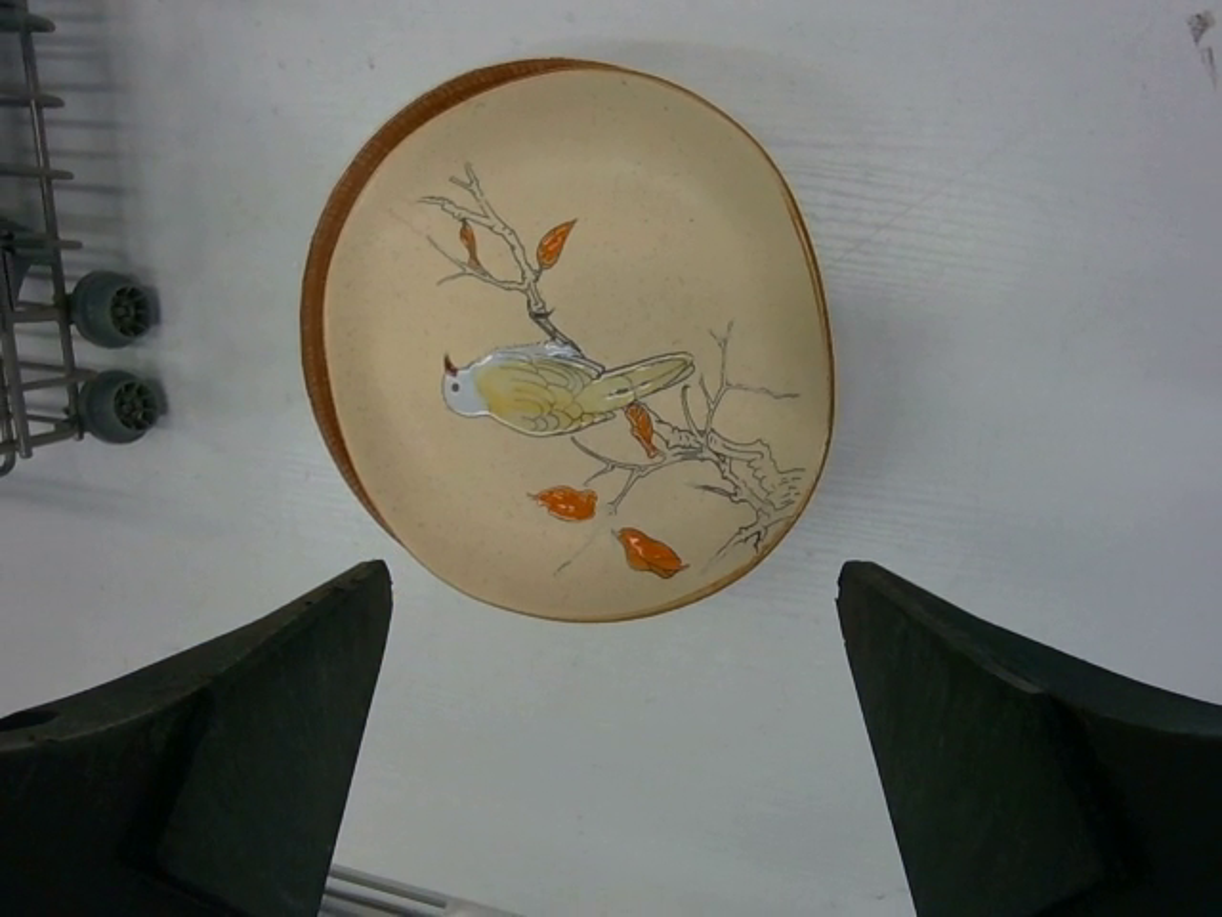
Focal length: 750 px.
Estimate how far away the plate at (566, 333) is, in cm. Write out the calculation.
Physical size ≈ 19.9 cm
Edge pixels: (568, 60), (568, 619)
Size in the image = 619 − 60 = 559 px
Depth = focal length × physical size / size in the image = 750 × 19.9 / 559 = 26.7 cm
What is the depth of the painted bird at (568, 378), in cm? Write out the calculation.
Physical size ≈ 3.3 cm
Edge pixels: (568, 346), (568, 432)
Size in the image = 432 − 346 = 86 px
Depth = focal length × physical size / size in the image = 750 × 3.3 / 86 = 28.8 cm
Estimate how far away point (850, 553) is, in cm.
31.9
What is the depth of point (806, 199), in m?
0.292
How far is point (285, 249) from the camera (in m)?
0.345
